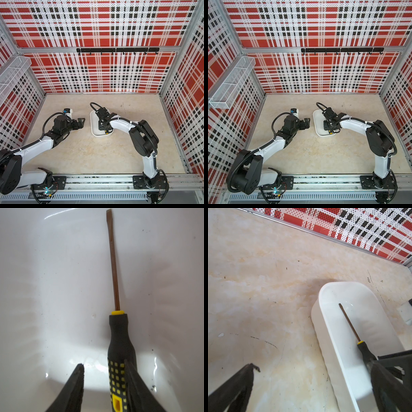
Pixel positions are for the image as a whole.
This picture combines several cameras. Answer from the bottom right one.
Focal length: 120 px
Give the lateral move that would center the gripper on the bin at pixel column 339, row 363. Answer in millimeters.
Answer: right by 42 millimeters
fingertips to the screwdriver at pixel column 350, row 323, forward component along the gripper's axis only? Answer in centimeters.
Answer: about 18.2 centimeters
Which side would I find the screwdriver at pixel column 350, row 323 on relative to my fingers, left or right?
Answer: right
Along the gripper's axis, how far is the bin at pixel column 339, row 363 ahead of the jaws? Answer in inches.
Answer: about 2.2 inches
